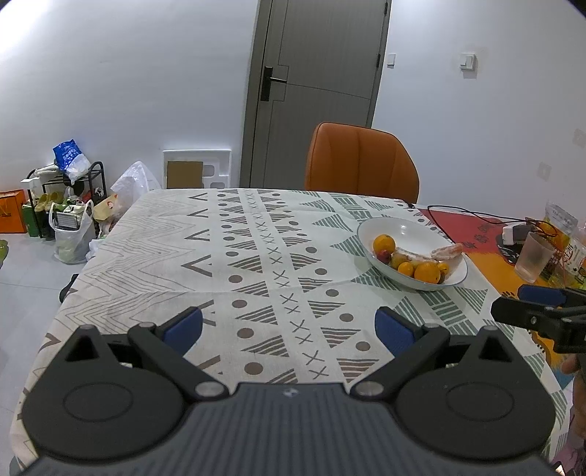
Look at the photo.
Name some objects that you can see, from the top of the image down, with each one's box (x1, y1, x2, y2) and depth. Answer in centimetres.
1. gray door: [241, 0, 389, 189], 148.3 cm
2. white light switch: [386, 53, 396, 68], 142.5 cm
3. white light switch: [460, 53, 476, 70], 82.6 cm
4. brown leather chair: [305, 123, 419, 203], 92.9 cm
5. blue plastic package: [53, 140, 91, 183], 127.1 cm
6. white plastic bag: [111, 161, 161, 219], 142.9 cm
7. black metal rack: [26, 161, 106, 238], 146.5 cm
8. white plastic bag: [49, 200, 96, 264], 126.9 cm
9. white bowl: [357, 217, 468, 291], 49.6 cm
10. white power adapter: [502, 223, 536, 246], 59.2 cm
11. orange fruit: [373, 234, 396, 255], 44.0 cm
12. orange fruit: [414, 262, 441, 284], 36.9 cm
13. orange fruit: [397, 262, 415, 277], 39.2 cm

